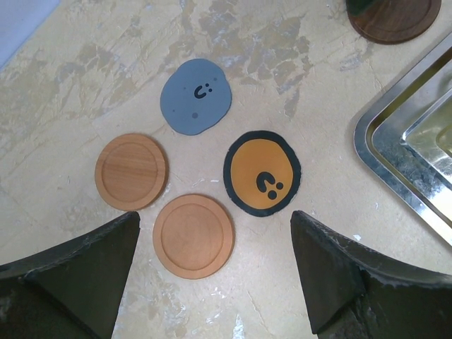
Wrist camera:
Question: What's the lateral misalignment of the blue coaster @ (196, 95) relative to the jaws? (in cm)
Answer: 2.8 centimeters to the left to line up with the blue coaster @ (196, 95).

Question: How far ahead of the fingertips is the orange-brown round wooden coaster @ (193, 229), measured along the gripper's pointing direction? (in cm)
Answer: 7.3 centimeters ahead.

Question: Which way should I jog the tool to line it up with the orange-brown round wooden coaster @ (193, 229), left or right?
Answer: For the orange-brown round wooden coaster @ (193, 229), it's left.

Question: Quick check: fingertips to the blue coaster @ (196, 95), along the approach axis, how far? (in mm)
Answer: Around 196 millimeters forward.

